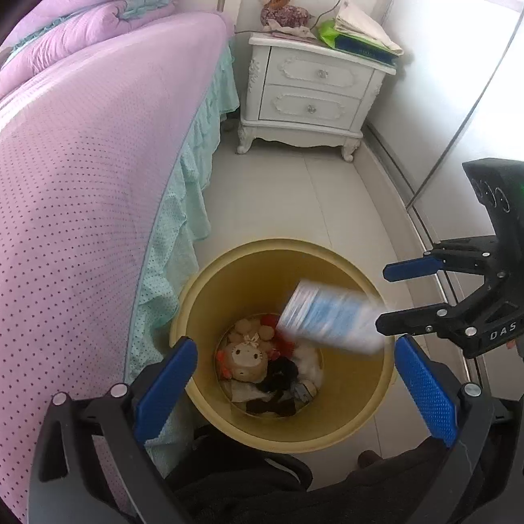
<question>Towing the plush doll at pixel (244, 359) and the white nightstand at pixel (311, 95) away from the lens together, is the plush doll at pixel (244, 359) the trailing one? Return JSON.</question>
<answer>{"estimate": "yes"}</answer>
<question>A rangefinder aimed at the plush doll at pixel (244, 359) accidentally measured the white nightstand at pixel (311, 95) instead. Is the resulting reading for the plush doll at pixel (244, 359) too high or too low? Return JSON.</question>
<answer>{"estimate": "too high"}</answer>
